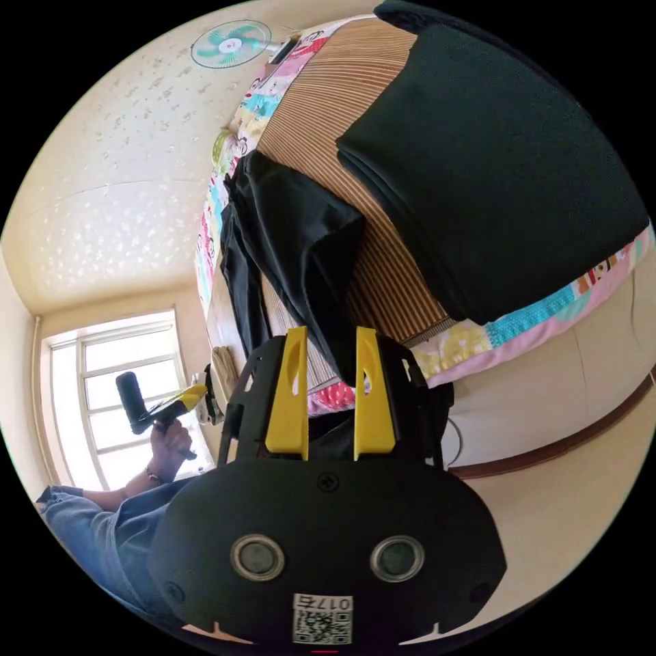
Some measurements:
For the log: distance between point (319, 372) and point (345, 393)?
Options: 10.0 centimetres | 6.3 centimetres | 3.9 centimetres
6.3 centimetres

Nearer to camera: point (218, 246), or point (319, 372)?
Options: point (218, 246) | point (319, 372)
point (319, 372)

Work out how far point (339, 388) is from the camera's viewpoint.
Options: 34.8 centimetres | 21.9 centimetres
34.8 centimetres

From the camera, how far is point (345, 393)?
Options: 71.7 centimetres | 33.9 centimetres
33.9 centimetres

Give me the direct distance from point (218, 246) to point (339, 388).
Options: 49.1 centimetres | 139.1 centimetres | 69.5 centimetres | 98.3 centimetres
98.3 centimetres

